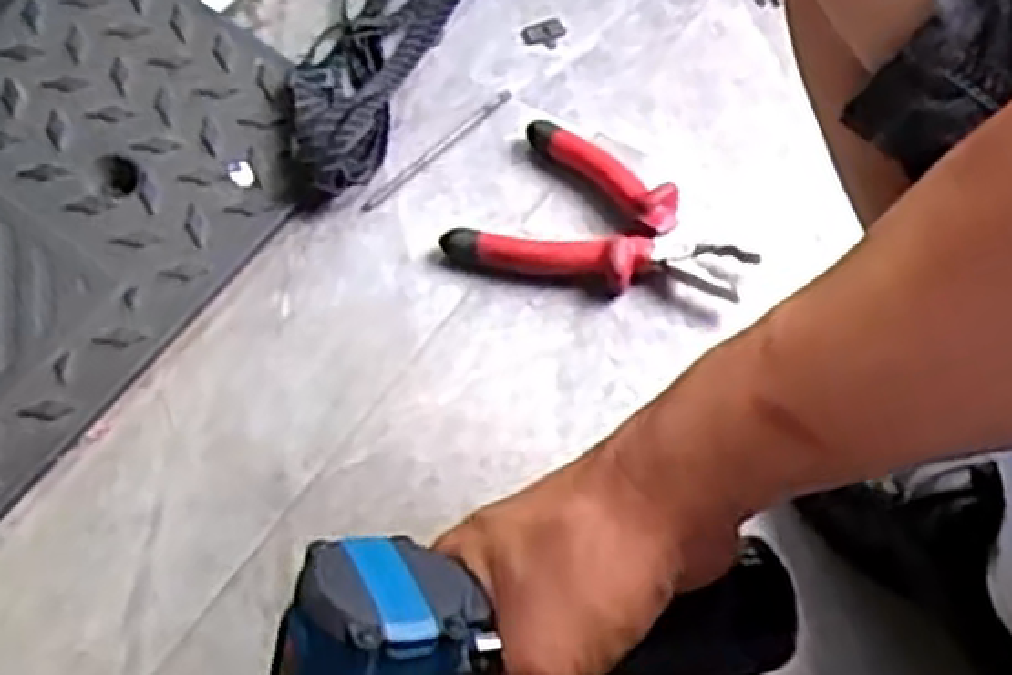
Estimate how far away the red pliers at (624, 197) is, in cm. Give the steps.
Edge pixels: (527, 140), (760, 258)
Physical span across the view ≈ 16.5 cm
Apparent span = √((760 − 527)² + (258 − 140)²) = 261 px
Focal length ≈ 1280 px
Distance = focal length × physical span / apparent span = 1280 × 16.5 / 261 = 80.9 cm
